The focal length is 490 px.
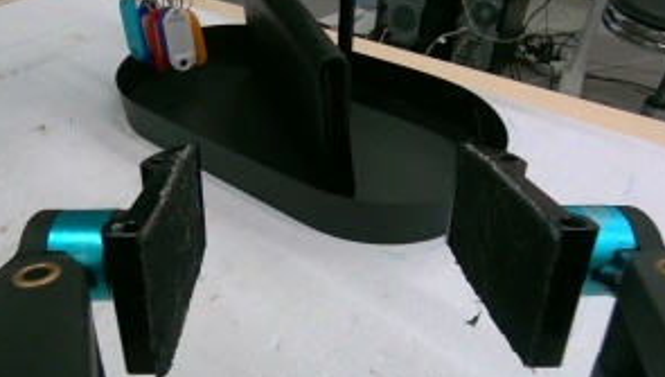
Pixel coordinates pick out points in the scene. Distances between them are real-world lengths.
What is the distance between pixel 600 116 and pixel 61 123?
0.423 meters

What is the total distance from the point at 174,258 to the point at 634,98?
1.958 m

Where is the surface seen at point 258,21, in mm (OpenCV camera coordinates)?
(-55, -121, 357)

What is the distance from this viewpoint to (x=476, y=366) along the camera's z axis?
21.6 cm

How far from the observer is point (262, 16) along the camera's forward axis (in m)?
0.336

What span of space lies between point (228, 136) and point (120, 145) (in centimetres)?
7.7

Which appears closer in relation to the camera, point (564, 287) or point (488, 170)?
point (564, 287)

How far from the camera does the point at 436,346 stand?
0.733 ft

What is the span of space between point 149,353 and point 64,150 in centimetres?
30.7

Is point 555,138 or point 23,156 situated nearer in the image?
point 23,156

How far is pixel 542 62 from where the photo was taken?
73.96 inches

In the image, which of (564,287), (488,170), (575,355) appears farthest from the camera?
(575,355)

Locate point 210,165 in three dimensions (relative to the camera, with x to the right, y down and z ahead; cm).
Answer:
(-7.8, -1.4, 30.8)

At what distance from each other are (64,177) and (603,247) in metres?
0.316

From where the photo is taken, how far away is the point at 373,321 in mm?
232

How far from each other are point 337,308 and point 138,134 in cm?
20.6

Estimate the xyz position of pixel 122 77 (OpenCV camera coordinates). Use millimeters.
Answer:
(-164, -86, 371)

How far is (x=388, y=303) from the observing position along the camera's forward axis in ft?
0.790

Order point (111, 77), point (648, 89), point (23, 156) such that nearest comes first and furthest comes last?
1. point (23, 156)
2. point (111, 77)
3. point (648, 89)

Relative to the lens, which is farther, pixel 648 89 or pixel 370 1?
pixel 370 1

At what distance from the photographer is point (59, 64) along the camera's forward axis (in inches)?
17.30

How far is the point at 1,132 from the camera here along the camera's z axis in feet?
1.143

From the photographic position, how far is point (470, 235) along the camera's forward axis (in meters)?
0.108
